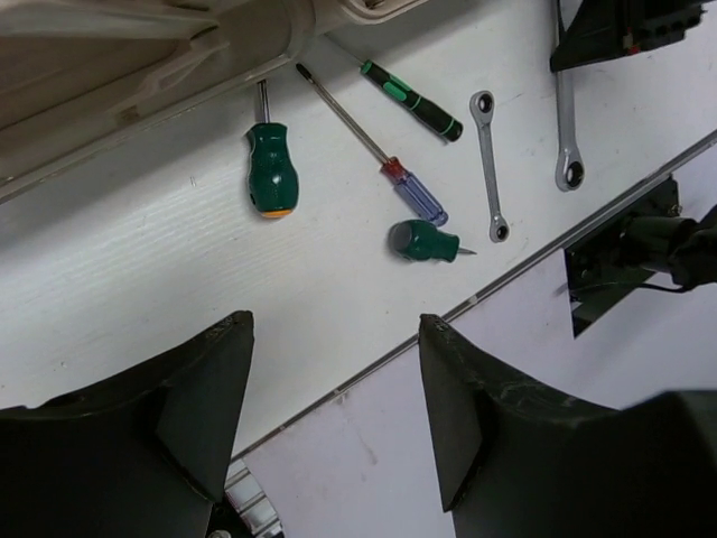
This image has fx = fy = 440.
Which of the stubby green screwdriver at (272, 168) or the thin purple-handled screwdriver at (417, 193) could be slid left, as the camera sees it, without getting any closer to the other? The stubby green screwdriver.
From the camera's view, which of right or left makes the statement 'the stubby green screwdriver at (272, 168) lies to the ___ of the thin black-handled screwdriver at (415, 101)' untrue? Right.
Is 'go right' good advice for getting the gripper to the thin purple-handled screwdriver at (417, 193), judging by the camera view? Yes.
